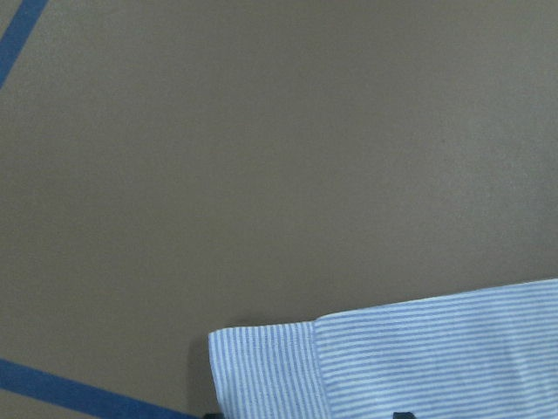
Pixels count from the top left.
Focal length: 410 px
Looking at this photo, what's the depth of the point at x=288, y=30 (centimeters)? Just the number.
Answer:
20.4
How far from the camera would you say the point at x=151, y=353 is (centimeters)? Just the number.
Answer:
16.4
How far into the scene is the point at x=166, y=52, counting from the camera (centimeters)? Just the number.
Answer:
19.2
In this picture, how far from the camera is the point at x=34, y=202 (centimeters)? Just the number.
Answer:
16.9
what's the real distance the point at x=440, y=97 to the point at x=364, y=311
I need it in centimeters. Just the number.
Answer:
11.7
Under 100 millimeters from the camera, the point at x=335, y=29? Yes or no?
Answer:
No
